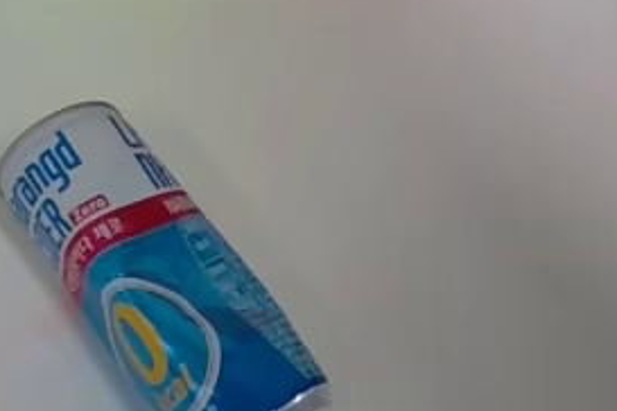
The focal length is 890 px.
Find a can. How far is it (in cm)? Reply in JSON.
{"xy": [202, 342], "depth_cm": 27.6}
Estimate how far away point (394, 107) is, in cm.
44.6
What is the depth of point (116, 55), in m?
0.399
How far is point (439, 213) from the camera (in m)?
0.414
